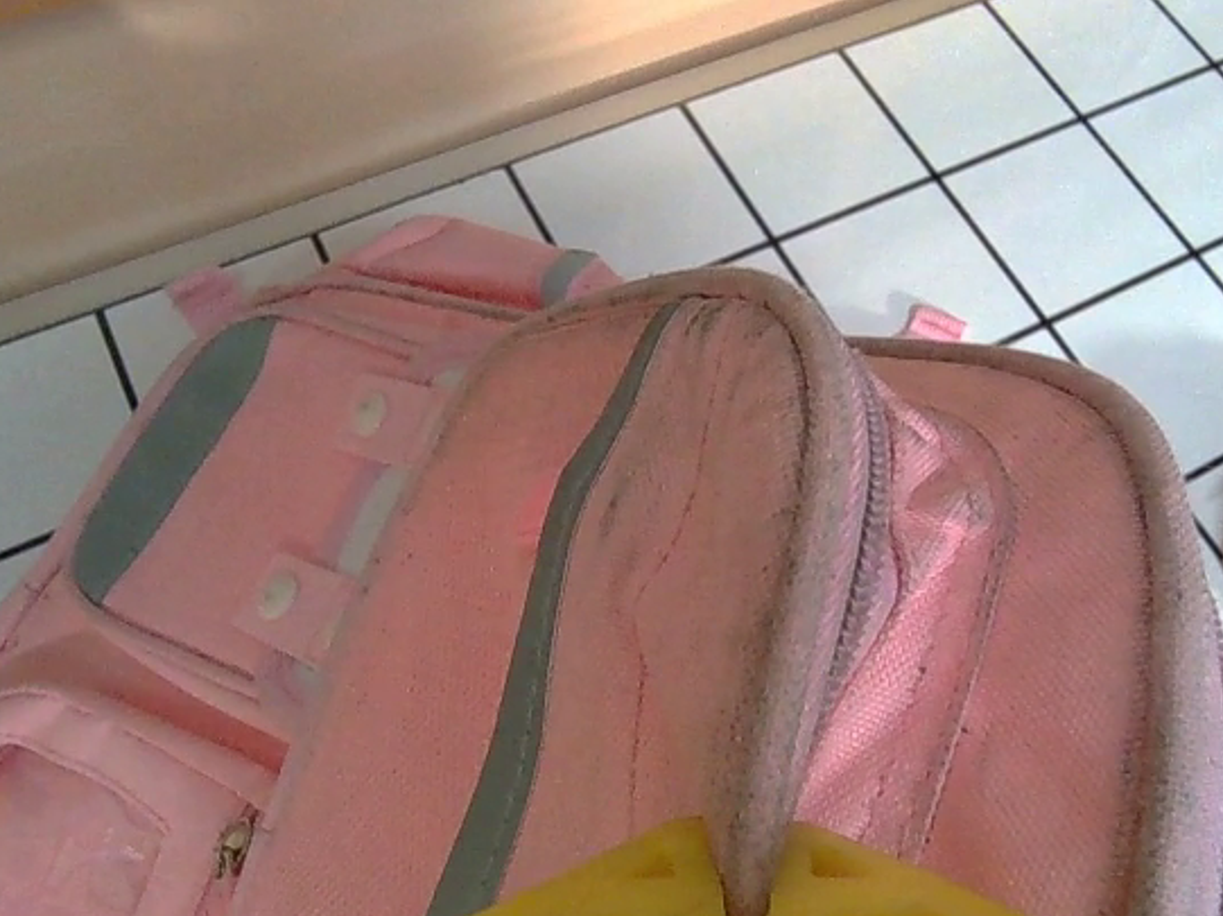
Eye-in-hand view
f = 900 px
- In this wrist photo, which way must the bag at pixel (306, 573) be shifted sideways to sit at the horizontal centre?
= right
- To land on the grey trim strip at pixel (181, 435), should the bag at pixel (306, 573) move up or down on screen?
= up
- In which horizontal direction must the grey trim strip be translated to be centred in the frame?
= right
